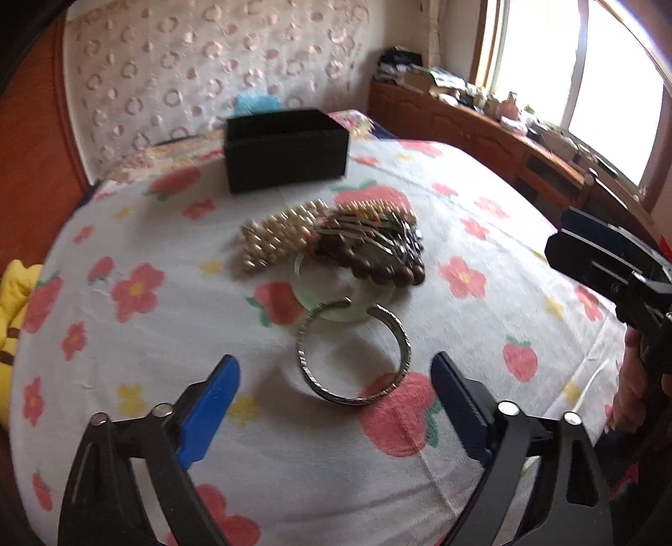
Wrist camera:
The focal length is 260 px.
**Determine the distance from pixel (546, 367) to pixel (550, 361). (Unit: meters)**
0.009m

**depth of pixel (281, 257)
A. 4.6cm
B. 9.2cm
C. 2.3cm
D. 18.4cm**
D

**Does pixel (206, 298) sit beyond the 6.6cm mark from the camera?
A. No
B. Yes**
B

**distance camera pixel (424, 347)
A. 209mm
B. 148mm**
B

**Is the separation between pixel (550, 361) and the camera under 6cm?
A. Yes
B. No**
B

